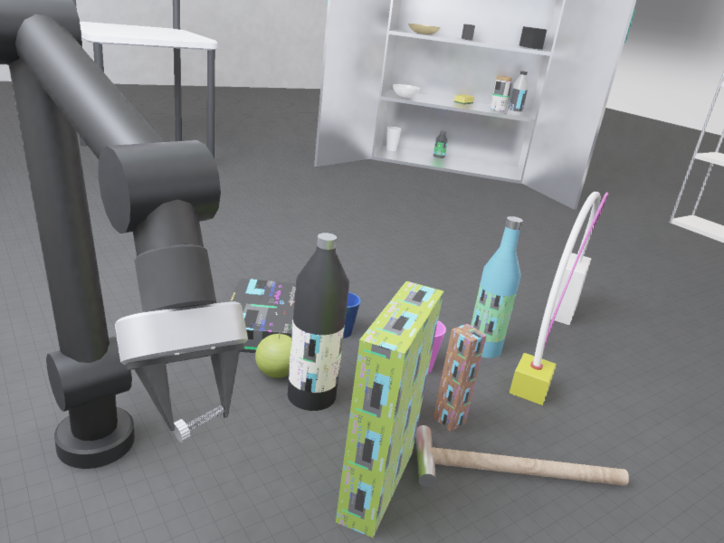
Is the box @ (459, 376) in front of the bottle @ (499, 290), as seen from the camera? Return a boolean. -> true
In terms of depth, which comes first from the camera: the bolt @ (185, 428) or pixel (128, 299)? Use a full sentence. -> Measured from the camera, the closer of the bolt @ (185, 428) and pixel (128, 299) is the bolt @ (185, 428).
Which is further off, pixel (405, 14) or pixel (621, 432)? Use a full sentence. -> Comparing how far pixel (405, 14) and pixel (621, 432) are from the camera, the farther is pixel (405, 14).
